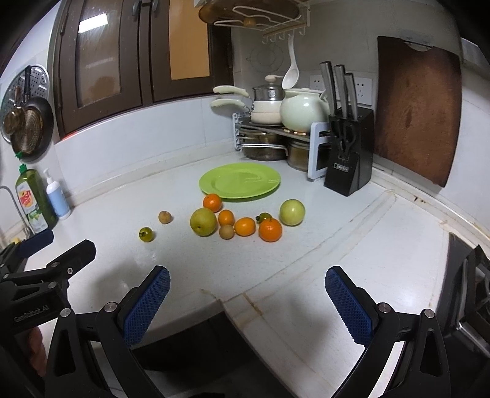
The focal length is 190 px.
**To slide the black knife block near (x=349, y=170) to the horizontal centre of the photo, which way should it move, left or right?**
left

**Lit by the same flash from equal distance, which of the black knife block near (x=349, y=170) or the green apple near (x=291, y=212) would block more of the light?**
the black knife block

